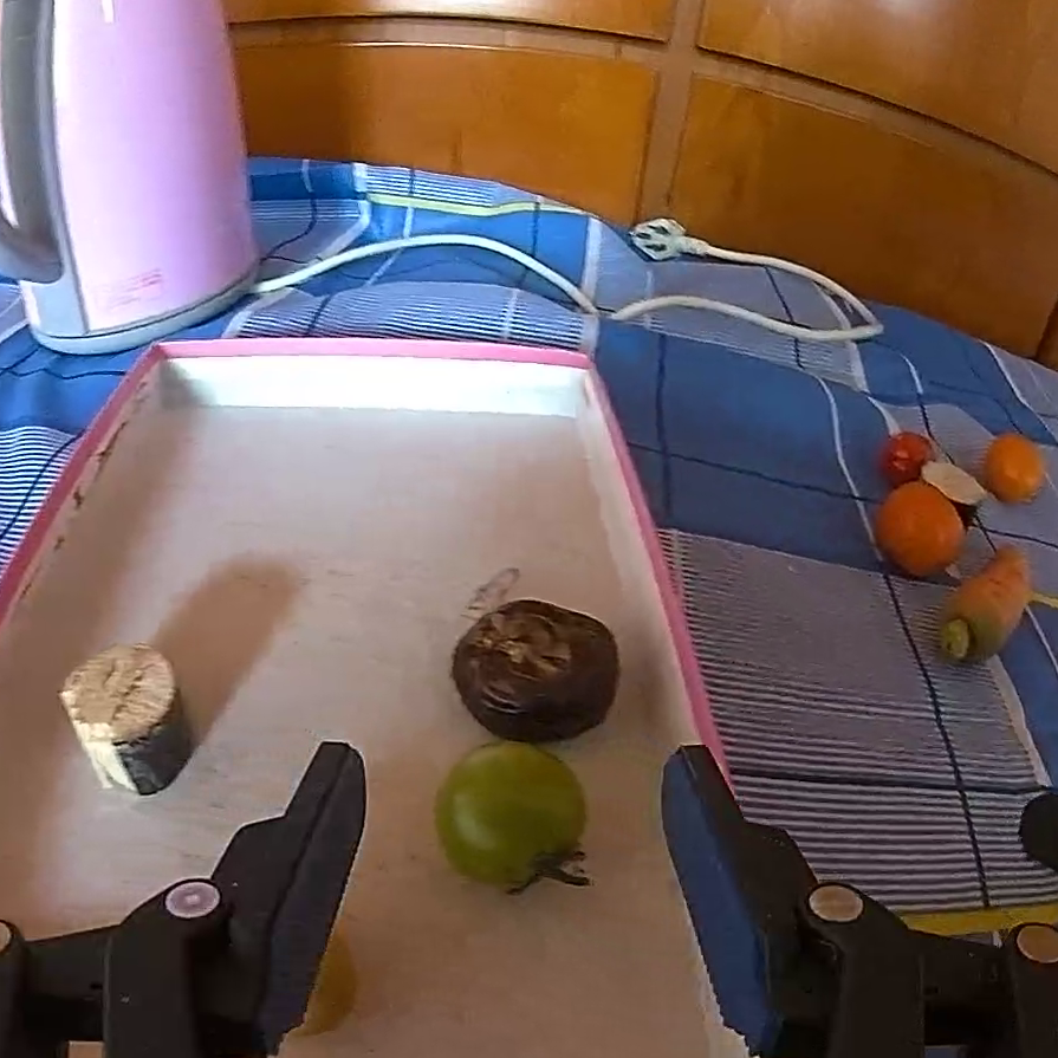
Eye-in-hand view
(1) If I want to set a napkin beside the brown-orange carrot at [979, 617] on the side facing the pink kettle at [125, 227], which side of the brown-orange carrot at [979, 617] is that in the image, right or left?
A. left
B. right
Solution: A
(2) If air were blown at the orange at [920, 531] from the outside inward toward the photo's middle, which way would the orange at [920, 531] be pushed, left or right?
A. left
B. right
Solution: A
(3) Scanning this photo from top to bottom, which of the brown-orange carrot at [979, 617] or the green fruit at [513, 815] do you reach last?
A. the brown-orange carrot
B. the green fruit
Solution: B
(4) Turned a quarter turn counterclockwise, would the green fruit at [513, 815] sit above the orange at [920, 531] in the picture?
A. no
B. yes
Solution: A
